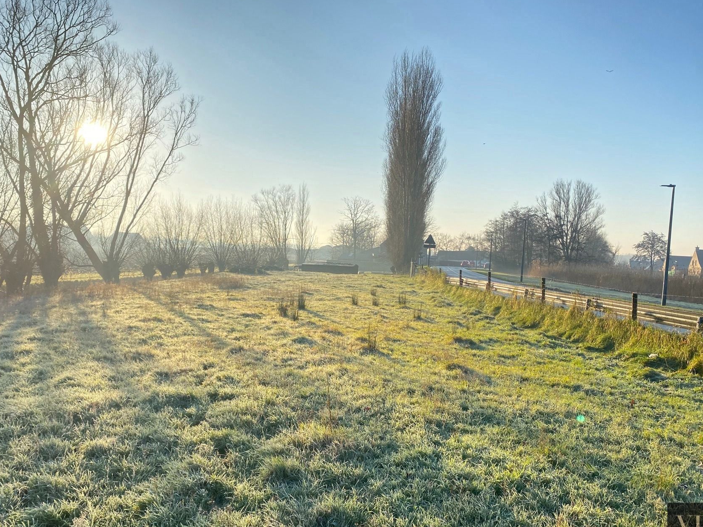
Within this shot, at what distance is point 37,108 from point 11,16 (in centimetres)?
309

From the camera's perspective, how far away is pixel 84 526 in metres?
2.20

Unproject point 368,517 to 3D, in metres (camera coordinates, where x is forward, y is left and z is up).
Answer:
(2.44, -0.12, -1.76)

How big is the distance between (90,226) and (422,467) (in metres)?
21.1

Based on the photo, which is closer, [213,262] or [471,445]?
[471,445]

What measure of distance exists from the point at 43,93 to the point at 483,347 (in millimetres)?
19102

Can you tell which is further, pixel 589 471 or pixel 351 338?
pixel 351 338

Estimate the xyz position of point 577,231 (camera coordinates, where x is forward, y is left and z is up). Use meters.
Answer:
(46.28, -28.32, 3.89)

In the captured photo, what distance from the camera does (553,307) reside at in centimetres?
1057

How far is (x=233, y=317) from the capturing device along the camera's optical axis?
10.0 metres

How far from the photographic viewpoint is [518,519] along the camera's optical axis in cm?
248

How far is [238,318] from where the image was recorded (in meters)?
9.89

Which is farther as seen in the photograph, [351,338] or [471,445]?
[351,338]

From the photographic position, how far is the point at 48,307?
10544mm

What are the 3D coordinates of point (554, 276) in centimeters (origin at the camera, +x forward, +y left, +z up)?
(3809, -2106, -148)

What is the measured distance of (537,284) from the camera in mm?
27693

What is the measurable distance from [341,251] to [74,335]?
2452 inches

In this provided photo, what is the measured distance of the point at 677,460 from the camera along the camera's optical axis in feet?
11.3

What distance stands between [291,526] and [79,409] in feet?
9.69

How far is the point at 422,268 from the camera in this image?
28.4 metres

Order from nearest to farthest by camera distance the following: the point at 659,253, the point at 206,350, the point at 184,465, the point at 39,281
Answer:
the point at 184,465
the point at 206,350
the point at 39,281
the point at 659,253

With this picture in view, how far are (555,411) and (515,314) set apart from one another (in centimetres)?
717

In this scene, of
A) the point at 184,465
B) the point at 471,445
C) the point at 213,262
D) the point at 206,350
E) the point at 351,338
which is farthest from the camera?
the point at 213,262
